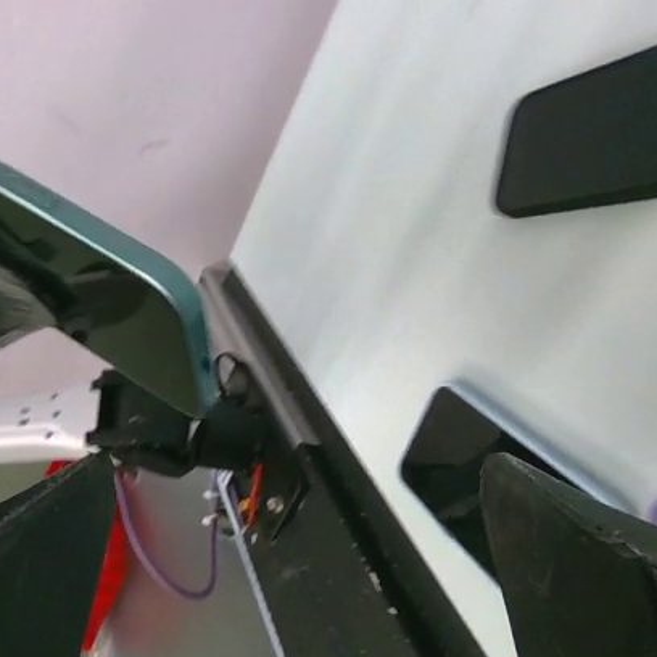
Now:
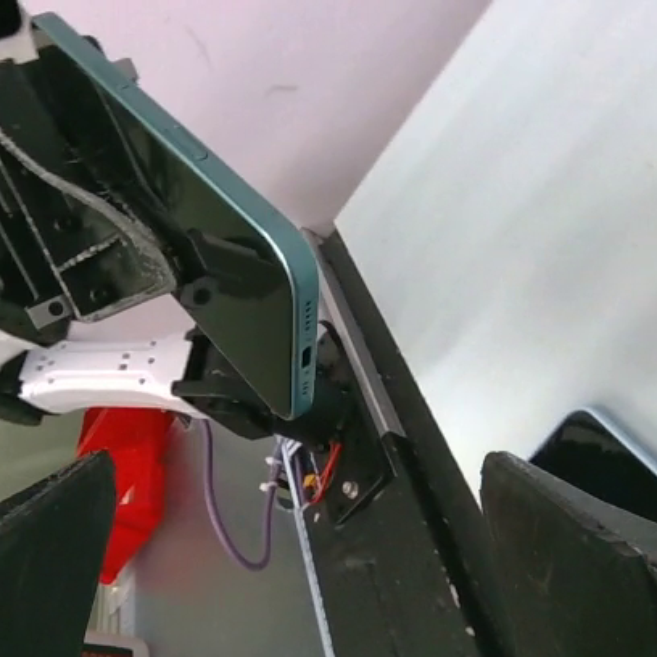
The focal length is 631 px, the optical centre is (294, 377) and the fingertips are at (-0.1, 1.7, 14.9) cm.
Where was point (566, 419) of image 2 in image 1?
[432, 398]
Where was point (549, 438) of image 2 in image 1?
[423, 419]
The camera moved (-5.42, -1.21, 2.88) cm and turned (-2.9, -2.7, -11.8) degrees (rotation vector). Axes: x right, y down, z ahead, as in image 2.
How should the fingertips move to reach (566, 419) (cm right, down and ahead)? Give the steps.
In image 1: (432, 398)
Lens distortion: small
With the camera's turn undone = (432, 398) rotated by (2.9, 2.7, 11.8) degrees = (459, 397)
Disparity in x = 459 - 566 = -107 px
Pixels from centre = 459 - 294 = 165 px
Depth = (focal length × move right - pixels from centre × move ahead) / disparity = (631 × (-5.42) - 165 × 2.88) / (-107) = (-3420.02 - 475.2) / (-107) = -3895.22 / (-107) = 36.4 cm
Right of the camera ≈ 15.9 cm
Down from the camera ≈ 2.5 cm
Offset = (right, down, depth) - fingertips = (15.9, 2.5, 36.4) - (-0.1, 1.7, 14.9) = (16.0, 0.8, 21.5) cm
If I closed now, would that point be between the fingertips? no
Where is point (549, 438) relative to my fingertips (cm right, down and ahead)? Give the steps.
In image 1: (423, 419)
Lens distortion: small
With the camera's turn undone = (423, 419) rotated by (2.9, 2.7, 11.8) degrees = (445, 416)
Disparity in x = 445 - 549 = -104 px
Pixels from centre = 445 - 294 = 151 px
Depth = (focal length × move right - pixels from centre × move ahead) / disparity = (631 × (-5.42) - 151 × 2.88) / (-104) = (-3420.02 - 434.88) / (-104) = -3854.9 / (-104) = 37.1 cm
Right of the camera ≈ 15.2 cm
Down from the camera ≈ 3.7 cm
Offset = (right, down, depth) - fingertips = (15.2, 3.7, 37.1) - (-0.1, 1.7, 14.9) = (15.3, 2.0, 22.2) cm
If I closed now, would that point be between the fingertips? no
